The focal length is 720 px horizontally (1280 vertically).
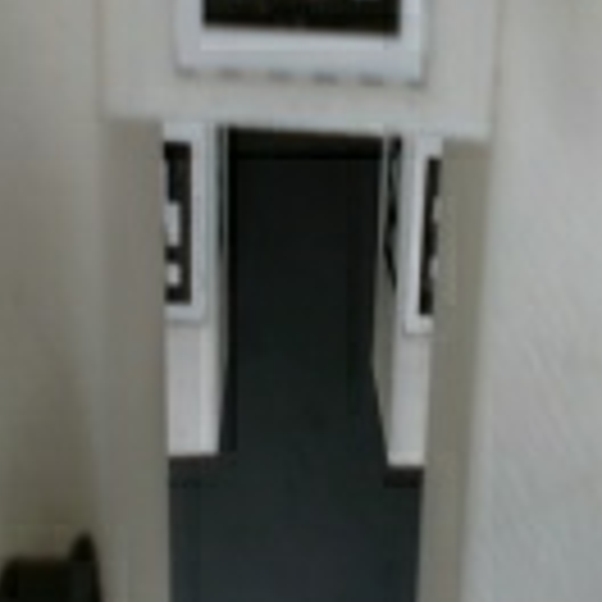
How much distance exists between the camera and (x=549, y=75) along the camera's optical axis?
0.227 ft

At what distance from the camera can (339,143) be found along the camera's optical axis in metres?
0.17

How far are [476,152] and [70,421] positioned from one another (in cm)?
4.7

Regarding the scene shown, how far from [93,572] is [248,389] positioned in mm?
110

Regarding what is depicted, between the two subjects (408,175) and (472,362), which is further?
(408,175)

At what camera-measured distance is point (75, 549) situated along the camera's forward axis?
0.08 meters

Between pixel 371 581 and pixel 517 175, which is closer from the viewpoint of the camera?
pixel 517 175

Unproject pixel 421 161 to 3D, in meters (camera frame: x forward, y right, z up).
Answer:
(0.144, 0.025, 0.016)

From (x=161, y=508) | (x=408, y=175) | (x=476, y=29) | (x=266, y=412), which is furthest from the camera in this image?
(x=266, y=412)

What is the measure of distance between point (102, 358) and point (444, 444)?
4.2cm

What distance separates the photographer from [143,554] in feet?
0.32

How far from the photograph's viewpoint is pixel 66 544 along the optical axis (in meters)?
0.08

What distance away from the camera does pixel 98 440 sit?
80 millimetres

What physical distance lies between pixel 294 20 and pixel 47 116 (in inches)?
0.98

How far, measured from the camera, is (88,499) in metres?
0.08

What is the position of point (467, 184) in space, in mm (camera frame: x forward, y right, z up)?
(80, 19, 7)

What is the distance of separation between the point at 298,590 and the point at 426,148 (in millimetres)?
88

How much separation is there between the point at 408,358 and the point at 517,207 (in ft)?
0.27

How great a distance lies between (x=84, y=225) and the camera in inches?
2.96

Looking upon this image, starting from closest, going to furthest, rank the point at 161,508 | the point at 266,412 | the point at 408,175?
1. the point at 161,508
2. the point at 408,175
3. the point at 266,412

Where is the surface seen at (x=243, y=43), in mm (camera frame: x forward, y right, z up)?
(71, -6, 14)

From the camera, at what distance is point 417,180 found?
5.70 inches

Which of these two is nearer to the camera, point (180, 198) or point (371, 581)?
point (180, 198)
